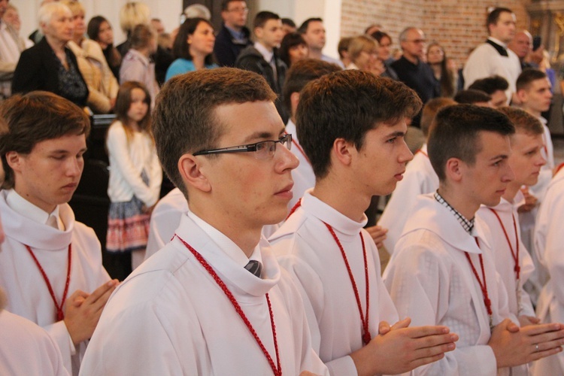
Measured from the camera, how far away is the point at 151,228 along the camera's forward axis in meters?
3.75

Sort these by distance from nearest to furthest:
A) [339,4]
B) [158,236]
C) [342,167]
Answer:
[342,167]
[158,236]
[339,4]

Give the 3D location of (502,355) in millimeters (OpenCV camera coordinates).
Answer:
(873, 662, 2857)

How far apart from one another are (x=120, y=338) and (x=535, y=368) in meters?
2.75

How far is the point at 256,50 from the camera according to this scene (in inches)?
262

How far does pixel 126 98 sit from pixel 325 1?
7.27 metres

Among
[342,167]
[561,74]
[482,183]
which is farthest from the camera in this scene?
[561,74]

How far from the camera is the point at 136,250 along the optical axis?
5.74 metres

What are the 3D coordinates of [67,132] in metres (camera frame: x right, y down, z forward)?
(-0.84, -0.22, 2.83)

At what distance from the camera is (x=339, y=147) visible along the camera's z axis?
263cm

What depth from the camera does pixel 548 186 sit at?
164 inches

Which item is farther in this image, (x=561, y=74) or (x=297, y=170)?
(x=561, y=74)

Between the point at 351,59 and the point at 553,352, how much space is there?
5.03 m

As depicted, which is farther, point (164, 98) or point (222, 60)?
point (222, 60)

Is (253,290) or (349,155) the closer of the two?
(253,290)

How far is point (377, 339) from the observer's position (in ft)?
7.91

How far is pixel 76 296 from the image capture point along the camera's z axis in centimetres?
271

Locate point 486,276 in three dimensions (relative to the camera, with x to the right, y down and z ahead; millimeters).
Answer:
(867, 375, 3068)

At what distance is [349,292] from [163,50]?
6.19m

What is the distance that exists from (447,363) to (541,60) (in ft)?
38.6

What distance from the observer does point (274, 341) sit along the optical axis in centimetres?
180

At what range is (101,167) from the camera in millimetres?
6258

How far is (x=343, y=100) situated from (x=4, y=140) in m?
1.28
